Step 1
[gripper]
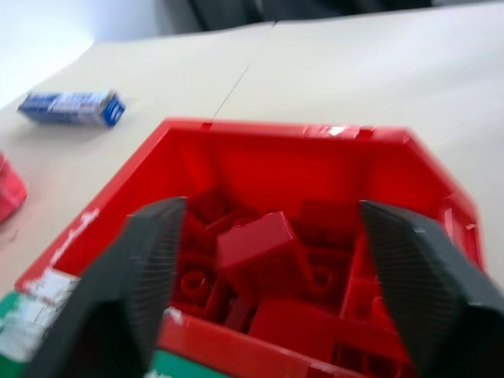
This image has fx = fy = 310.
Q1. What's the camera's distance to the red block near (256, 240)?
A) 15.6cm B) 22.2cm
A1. A) 15.6cm

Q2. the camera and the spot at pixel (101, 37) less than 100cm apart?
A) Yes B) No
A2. A) Yes

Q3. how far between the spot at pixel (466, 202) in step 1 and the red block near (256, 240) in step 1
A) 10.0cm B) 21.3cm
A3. A) 10.0cm

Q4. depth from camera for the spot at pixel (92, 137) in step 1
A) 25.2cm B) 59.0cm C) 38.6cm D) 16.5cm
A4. C) 38.6cm

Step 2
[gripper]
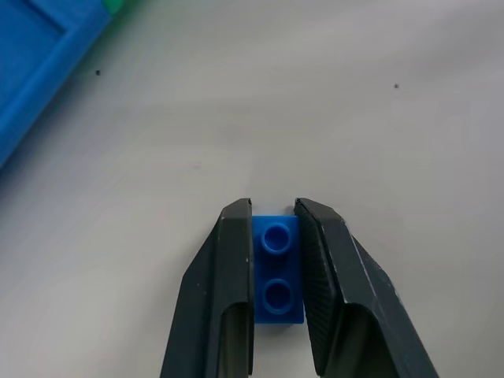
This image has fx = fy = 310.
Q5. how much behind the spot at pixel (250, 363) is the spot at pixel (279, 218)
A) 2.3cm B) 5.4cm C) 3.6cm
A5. A) 2.3cm

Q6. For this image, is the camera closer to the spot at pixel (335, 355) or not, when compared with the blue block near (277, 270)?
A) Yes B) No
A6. A) Yes

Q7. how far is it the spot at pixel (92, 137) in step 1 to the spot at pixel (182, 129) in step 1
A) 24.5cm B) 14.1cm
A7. A) 24.5cm

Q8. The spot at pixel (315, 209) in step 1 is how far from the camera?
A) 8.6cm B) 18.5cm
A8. B) 18.5cm

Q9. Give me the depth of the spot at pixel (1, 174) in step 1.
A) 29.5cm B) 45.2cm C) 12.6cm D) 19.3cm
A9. A) 29.5cm

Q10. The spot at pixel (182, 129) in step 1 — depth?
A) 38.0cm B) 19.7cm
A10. B) 19.7cm

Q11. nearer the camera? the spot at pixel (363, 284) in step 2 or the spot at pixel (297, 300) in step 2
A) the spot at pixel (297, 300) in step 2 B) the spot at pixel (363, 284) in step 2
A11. B) the spot at pixel (363, 284) in step 2

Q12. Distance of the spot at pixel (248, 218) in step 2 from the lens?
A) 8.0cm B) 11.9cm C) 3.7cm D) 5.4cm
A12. A) 8.0cm

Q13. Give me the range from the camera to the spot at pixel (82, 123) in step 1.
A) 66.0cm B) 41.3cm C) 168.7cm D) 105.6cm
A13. B) 41.3cm

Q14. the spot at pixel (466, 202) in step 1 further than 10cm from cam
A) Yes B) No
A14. A) Yes

